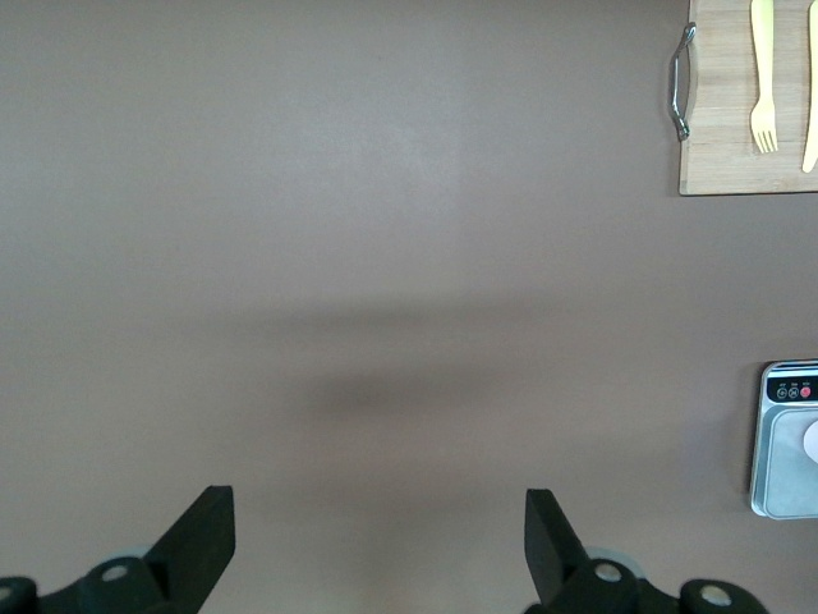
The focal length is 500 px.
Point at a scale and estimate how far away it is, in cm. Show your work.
Pixel: (785, 463)
Endpoints: (784, 362), (784, 518)
Size in the image = 518 − 362 = 156 px
Physical size ≈ 19.7 cm
Depth = focal length × physical size / size in the image = 500 × 19.7 / 156 = 63.1 cm
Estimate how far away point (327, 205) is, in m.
0.549
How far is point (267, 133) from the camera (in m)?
0.532
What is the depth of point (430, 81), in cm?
52.8
